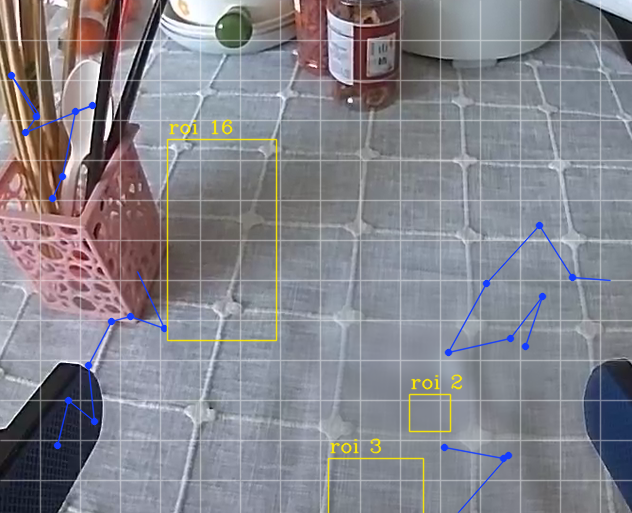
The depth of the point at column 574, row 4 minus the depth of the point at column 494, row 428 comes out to 25.2 centimeters.
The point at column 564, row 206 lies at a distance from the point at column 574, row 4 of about 30.3 centimeters.
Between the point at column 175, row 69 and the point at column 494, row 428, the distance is 41.1 centimeters.
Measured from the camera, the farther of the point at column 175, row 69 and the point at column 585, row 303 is the point at column 175, row 69.
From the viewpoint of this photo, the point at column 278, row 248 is 37.4 centimeters away.
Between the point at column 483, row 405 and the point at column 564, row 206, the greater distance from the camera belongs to the point at column 564, row 206.
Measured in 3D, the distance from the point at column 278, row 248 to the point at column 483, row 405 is 16.2 centimeters.
